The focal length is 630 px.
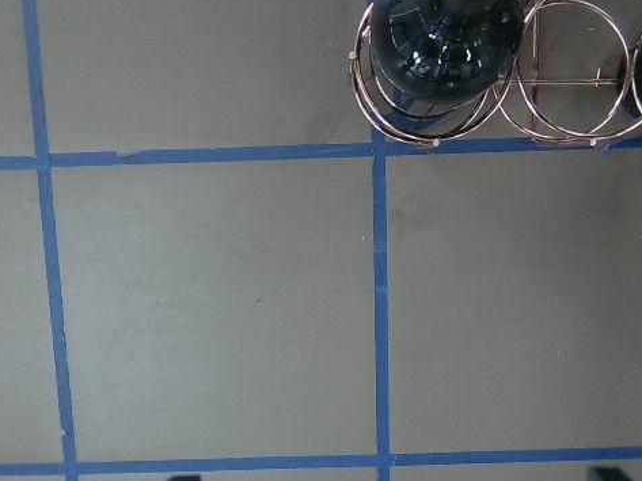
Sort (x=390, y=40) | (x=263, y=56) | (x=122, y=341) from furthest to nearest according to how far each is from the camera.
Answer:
(x=122, y=341) > (x=263, y=56) > (x=390, y=40)

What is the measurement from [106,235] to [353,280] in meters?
0.186

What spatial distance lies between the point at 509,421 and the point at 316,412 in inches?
5.86

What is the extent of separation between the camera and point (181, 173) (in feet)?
1.518

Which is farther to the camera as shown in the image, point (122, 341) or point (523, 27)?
point (122, 341)

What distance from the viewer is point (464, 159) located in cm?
45.1

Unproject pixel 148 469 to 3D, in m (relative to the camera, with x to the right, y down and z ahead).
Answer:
(-0.135, 0.180, 0.496)

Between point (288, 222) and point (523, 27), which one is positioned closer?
point (523, 27)

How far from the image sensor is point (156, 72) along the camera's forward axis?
45.4cm

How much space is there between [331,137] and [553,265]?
0.618ft

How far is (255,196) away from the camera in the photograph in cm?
46.2

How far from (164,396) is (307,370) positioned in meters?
0.112

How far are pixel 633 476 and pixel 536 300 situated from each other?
163mm

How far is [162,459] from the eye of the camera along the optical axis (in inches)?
19.46

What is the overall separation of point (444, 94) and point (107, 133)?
0.270 m

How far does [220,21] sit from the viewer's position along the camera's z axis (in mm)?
447

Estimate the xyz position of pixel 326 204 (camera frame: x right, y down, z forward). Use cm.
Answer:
(0.4, -2.6, 46.0)

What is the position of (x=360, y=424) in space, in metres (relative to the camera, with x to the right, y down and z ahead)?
(0.030, 0.142, 0.482)

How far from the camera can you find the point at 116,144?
462 mm

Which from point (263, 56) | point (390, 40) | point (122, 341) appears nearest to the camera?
point (390, 40)

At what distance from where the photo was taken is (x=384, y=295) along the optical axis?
467mm

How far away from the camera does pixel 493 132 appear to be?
17.54 inches

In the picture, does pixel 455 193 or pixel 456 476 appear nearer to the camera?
pixel 455 193
